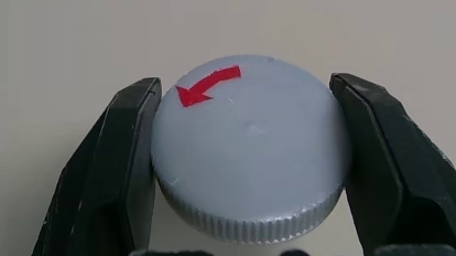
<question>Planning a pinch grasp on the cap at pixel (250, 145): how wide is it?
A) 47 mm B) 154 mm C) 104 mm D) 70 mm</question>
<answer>A</answer>
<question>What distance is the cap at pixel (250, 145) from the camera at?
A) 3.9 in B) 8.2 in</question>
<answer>A</answer>
